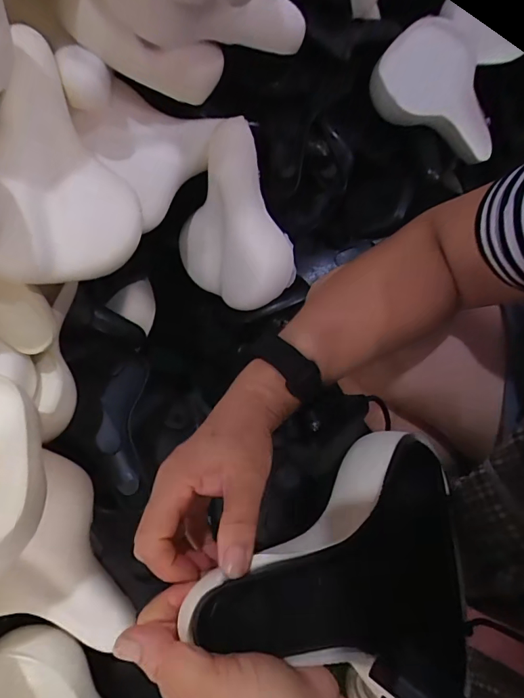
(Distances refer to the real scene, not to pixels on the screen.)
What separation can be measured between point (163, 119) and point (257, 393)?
45.1cm

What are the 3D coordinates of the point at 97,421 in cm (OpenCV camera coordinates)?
(-22.5, 10.0, 61.4)

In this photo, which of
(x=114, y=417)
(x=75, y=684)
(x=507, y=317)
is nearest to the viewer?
(x=507, y=317)

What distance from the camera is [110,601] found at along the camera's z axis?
1.682ft

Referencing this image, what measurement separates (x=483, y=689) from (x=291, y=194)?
0.61 m

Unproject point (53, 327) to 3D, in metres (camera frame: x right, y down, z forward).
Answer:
(-0.244, -0.025, 0.523)

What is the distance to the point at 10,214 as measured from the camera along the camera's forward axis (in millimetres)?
450

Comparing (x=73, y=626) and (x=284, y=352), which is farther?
(x=284, y=352)

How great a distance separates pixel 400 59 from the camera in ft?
2.32

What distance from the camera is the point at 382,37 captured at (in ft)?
2.32

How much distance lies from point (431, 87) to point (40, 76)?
0.60 meters

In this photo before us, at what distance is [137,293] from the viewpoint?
738 millimetres

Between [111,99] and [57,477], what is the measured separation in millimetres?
433

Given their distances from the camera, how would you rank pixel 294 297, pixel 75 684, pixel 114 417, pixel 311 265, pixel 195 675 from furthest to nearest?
pixel 311 265
pixel 294 297
pixel 114 417
pixel 75 684
pixel 195 675

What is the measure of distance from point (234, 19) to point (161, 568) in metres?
0.54

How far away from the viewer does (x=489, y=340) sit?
1.338ft

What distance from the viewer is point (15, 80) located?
1.459ft

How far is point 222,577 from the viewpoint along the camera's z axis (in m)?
0.25

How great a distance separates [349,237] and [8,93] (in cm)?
54.8

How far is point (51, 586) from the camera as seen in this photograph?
482 mm

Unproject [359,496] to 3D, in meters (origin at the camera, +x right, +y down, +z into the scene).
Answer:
(0.068, 0.102, 0.312)

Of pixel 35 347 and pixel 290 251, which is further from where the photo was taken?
pixel 290 251
